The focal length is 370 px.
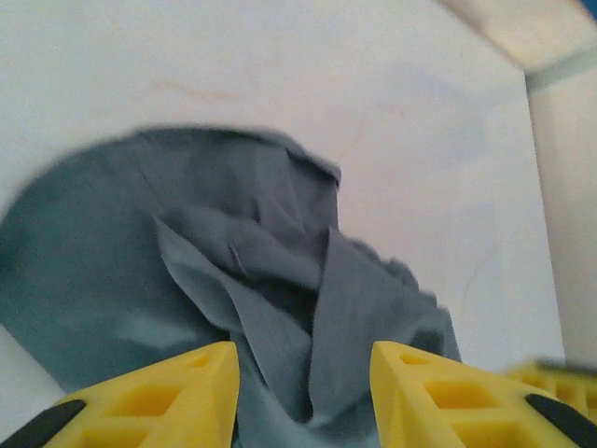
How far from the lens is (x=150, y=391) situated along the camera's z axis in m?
0.072

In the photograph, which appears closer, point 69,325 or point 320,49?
point 69,325

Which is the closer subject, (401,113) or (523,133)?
(401,113)

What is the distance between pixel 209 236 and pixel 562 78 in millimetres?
818

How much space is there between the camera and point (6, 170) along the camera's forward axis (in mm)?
208

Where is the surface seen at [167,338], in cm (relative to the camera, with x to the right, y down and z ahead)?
(-8.2, 7.2, 22.8)

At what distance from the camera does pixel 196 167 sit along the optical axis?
0.270m

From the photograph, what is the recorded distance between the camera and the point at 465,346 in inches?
17.62

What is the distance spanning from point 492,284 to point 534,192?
255 millimetres

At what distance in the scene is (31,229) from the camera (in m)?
0.204

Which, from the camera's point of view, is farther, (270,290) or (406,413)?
(270,290)

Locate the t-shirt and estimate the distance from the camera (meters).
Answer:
[253,243], 0.232 meters

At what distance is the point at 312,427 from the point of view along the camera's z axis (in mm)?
195

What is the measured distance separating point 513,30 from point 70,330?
76.8cm

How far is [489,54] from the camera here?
2.111 feet

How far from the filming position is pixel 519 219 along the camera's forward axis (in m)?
0.602

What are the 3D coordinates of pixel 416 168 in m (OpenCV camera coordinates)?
(0.144, -0.068, 0.450)

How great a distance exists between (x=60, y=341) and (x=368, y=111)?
355mm
